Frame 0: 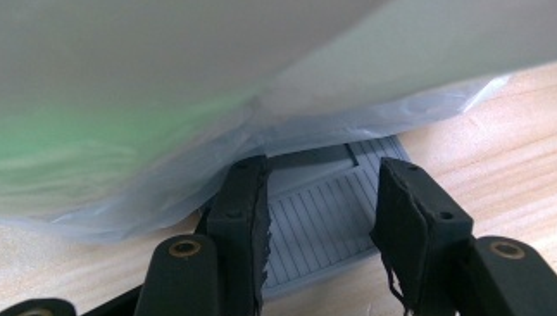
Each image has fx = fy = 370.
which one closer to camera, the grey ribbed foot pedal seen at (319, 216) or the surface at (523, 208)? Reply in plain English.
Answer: The closer one is the grey ribbed foot pedal seen at (319, 216).
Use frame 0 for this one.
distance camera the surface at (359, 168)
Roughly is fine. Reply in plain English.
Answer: I'd estimate 11 centimetres.
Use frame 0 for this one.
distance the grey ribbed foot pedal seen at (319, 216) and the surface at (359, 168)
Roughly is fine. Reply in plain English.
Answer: 2 centimetres
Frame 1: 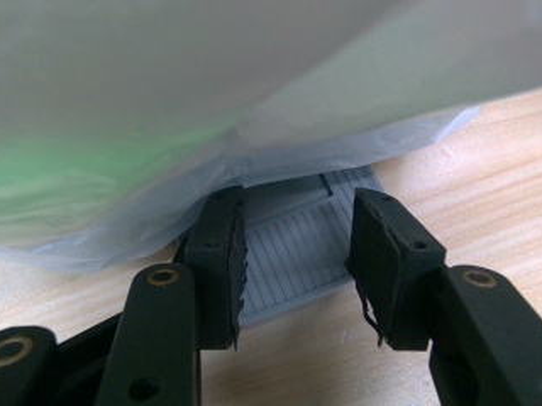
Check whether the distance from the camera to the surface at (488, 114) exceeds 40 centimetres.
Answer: No.
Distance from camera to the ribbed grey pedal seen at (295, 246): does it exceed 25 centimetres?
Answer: No.
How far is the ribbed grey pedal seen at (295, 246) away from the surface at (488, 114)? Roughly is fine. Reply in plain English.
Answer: Just about 11 centimetres.
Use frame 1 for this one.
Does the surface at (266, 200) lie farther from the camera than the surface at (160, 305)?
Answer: Yes.
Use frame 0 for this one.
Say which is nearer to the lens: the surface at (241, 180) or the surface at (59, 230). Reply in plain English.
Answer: the surface at (241, 180)
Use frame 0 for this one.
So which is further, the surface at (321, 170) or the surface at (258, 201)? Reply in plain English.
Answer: That would be the surface at (321, 170).
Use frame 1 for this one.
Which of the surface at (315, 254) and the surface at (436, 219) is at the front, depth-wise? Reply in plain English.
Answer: The surface at (315, 254) is closest.
